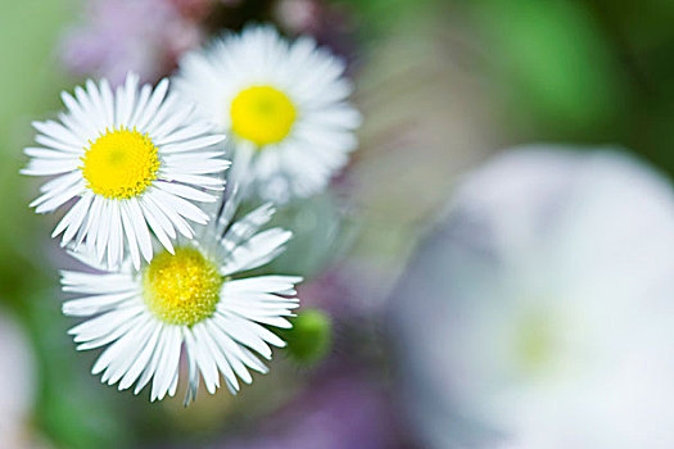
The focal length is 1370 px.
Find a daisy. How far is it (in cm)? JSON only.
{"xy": [188, 309], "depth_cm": 11.7}
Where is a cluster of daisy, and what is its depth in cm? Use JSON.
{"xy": [188, 205], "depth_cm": 11.3}
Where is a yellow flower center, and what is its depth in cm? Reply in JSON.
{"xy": [181, 286], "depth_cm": 11.7}
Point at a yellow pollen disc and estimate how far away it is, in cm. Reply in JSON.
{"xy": [120, 164], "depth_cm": 11.3}
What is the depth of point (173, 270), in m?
0.12
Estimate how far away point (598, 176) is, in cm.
17.0
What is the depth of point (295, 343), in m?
0.13
